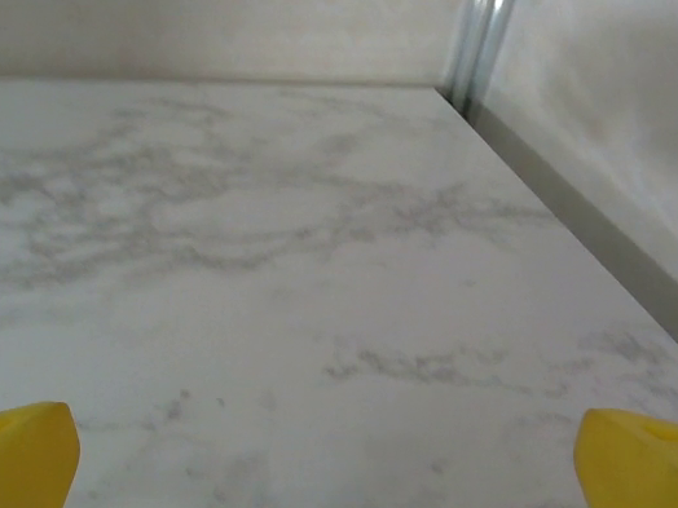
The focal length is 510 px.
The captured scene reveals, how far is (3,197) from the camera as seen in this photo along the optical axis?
1.001ft

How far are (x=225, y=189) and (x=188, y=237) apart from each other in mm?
57

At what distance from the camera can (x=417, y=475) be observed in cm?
21.1

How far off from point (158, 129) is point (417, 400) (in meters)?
0.290

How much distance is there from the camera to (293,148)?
1.328ft

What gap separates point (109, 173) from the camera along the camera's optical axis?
0.341 metres

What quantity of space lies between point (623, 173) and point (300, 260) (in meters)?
0.267

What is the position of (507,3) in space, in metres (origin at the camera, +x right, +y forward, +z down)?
(0.166, 0.493, -0.247)

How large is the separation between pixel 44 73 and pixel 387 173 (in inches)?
12.68

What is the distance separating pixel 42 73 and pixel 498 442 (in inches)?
18.46

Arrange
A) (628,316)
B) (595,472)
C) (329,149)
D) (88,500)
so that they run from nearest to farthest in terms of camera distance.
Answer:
(595,472) < (88,500) < (628,316) < (329,149)

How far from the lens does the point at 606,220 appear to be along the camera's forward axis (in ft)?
1.357

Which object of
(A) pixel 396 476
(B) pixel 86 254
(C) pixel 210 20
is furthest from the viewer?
(C) pixel 210 20

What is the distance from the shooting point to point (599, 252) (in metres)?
0.425

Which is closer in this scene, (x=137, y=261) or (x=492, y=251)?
(x=137, y=261)

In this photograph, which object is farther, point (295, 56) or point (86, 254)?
point (295, 56)

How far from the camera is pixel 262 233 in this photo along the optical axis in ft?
1.037

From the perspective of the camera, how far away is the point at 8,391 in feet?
0.689

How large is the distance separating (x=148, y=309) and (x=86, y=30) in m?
0.309

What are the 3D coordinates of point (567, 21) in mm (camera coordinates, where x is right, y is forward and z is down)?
(195, 431, -199)

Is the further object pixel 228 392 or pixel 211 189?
pixel 211 189

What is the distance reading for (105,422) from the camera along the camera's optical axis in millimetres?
207

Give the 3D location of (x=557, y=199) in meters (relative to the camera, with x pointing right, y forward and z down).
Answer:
(0.199, 0.467, -0.050)
